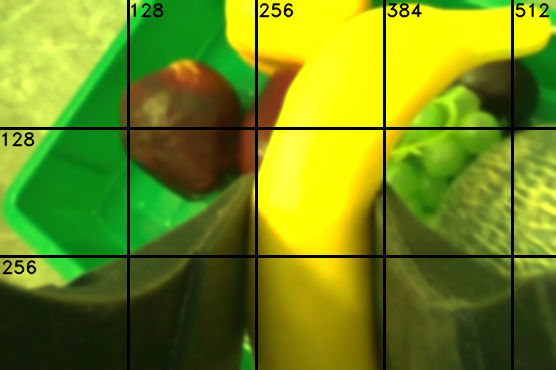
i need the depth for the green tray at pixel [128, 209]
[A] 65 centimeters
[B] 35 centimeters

[B]

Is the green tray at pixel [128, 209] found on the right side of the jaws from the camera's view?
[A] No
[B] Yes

[A]

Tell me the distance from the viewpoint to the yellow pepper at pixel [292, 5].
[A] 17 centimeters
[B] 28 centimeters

[B]

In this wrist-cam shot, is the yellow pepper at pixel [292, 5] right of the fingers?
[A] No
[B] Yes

[A]

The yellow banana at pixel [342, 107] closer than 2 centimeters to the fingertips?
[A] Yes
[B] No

[B]

